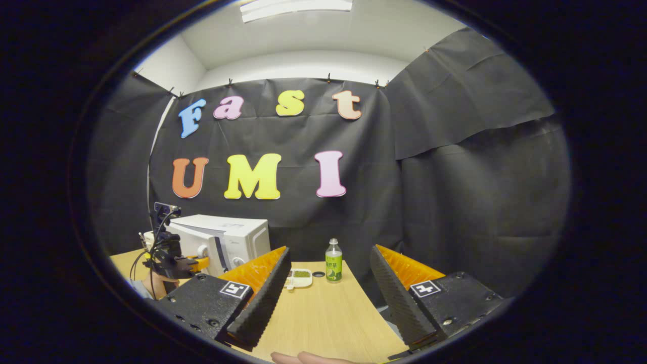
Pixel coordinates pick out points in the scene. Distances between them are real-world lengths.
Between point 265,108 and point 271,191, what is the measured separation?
2.106ft

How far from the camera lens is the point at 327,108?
95.9cm

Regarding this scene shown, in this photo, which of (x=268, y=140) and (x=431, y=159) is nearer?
(x=431, y=159)

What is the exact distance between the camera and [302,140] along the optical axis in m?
0.940

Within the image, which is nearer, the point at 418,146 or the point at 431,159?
the point at 431,159

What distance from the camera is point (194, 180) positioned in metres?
0.792

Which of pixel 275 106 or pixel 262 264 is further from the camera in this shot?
pixel 275 106

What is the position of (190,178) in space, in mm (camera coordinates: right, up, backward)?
(-893, 53, -781)

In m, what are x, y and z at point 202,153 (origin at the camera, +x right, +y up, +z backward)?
(-0.822, 0.242, -0.822)

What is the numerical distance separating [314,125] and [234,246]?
0.868 metres

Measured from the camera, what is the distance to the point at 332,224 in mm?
884

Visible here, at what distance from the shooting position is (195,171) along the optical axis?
79.7 centimetres

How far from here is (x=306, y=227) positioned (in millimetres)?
870

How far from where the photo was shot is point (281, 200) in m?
0.884

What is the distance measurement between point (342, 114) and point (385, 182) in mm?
564

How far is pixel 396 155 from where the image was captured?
0.904m

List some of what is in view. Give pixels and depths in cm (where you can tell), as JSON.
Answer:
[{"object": "door", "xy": [199, 245]}, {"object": "bottle", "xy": [333, 260], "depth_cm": 51.1}, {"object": "microwave", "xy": [237, 234], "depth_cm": 43.4}]

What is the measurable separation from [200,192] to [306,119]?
2.864ft
